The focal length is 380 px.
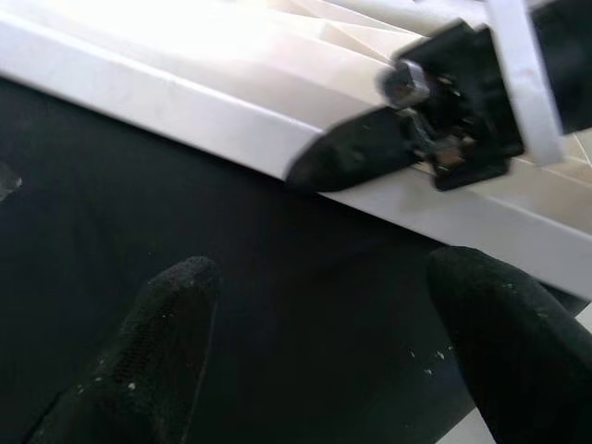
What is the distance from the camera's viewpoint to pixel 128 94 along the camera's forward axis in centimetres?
20.6

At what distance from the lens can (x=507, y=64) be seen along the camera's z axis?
0.385 ft

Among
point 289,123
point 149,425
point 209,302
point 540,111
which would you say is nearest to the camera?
point 149,425

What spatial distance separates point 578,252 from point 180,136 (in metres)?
0.210

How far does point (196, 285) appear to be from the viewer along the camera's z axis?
0.080 m

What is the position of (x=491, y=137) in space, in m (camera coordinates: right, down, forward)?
(0.070, -0.030, 0.137)

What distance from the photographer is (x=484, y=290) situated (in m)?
0.074

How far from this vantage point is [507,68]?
118 mm

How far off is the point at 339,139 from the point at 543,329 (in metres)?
0.120

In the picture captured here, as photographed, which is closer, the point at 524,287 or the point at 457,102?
the point at 524,287

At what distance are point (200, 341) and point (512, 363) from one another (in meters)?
0.061

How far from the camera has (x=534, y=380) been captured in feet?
0.202

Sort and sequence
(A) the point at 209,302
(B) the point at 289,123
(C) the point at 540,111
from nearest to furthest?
(A) the point at 209,302 → (C) the point at 540,111 → (B) the point at 289,123

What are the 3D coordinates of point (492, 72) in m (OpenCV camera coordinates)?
(0.065, -0.050, 0.128)

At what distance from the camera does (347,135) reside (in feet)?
0.540

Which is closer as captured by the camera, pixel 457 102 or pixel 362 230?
pixel 457 102

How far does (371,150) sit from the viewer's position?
159 mm

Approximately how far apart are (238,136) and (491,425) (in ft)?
0.552

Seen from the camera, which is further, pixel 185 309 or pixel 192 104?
pixel 192 104

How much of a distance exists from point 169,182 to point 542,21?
182mm

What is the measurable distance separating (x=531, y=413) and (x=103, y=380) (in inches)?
2.69

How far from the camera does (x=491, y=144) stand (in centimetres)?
13.8

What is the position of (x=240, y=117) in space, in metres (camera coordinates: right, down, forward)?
(-0.031, -0.053, 0.196)
